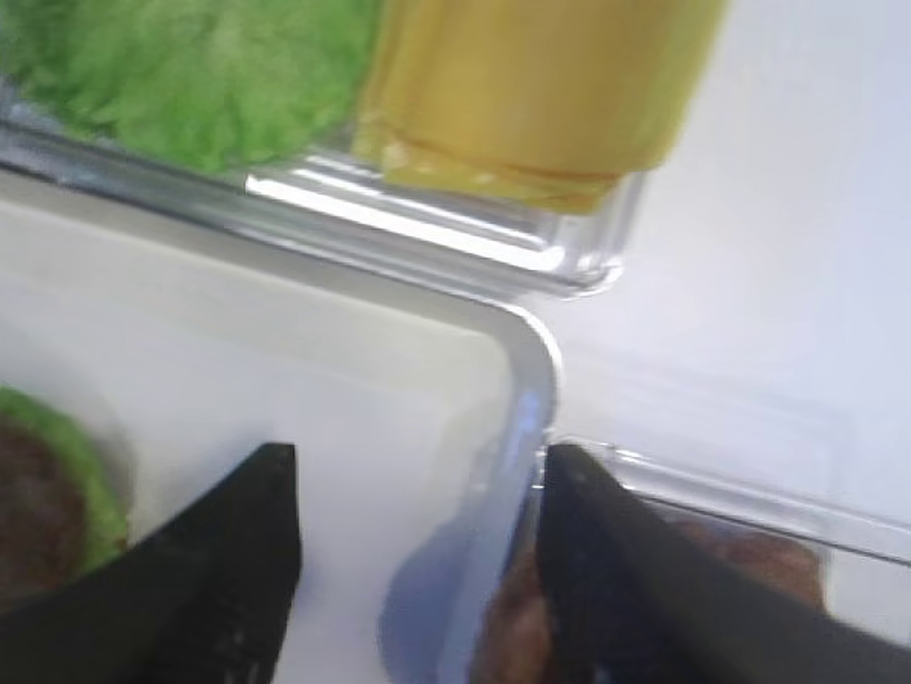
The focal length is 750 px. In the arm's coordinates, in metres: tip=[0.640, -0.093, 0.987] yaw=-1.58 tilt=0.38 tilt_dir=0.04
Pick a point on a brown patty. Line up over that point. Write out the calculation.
Brown patty: at (6, 505)
Going straight down, the gripper lands at: (428, 412)
Gap right in the picture ≈ -0.130 m
Gap up in the picture ≈ -0.025 m
Picture right, in the arm's axes = (cos(yaw), sin(yaw)) = (cos(-1.58), sin(-1.58)) = (-0.009, -1.000)
Picture up, in the arm's axes = (-sin(yaw), cos(yaw)) = (1.000, -0.009)
Move = gap right × picture right + gap up × picture up = -0.130 × (-0.009, -1.000) + (-0.025) × (1.000, -0.009) = (-0.024, 0.130) m
New position = tip + move = (0.640, -0.093) + (-0.024, 0.130) = (0.616, 0.037) m
Distance to move = √((-0.024)² + 0.130²) = 0.132 m
Lined up already (within 0.02 m)? 0.132 ≥ 0.02, so no
